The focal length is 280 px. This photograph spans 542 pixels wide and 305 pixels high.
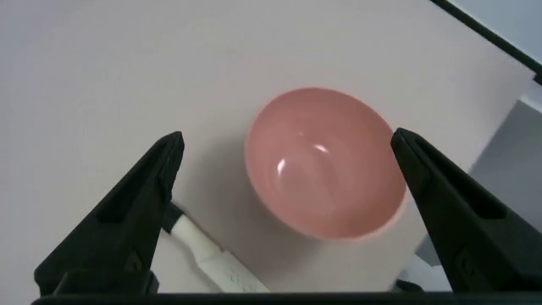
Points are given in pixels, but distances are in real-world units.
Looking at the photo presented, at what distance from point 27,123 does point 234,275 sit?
28.0 centimetres

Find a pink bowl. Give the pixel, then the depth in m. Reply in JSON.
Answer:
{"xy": [326, 161], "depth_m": 0.317}

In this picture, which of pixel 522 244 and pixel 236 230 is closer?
pixel 522 244

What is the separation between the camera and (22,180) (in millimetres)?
273

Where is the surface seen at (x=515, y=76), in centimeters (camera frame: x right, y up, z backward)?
(41.4, 13.7, -46.2)

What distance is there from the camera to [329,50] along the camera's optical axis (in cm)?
42.2

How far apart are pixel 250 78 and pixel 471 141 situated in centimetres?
31.9

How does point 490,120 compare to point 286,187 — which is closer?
point 286,187

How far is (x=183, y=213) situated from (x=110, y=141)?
121mm

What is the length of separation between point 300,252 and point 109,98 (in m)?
0.283

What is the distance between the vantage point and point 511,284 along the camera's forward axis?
0.065 metres

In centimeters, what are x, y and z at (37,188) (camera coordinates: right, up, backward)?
(-23.1, -3.1, -27.1)

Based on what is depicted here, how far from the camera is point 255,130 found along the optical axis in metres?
0.260

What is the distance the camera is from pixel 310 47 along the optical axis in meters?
0.419

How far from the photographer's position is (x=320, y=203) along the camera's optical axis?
0.990ft

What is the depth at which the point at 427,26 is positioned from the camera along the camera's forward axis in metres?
0.490

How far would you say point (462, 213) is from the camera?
8.1 centimetres

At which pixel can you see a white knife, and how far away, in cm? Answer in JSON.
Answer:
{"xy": [212, 263], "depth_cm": 25.4}

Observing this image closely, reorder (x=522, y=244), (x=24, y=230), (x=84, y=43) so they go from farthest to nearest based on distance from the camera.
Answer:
(x=84, y=43)
(x=24, y=230)
(x=522, y=244)
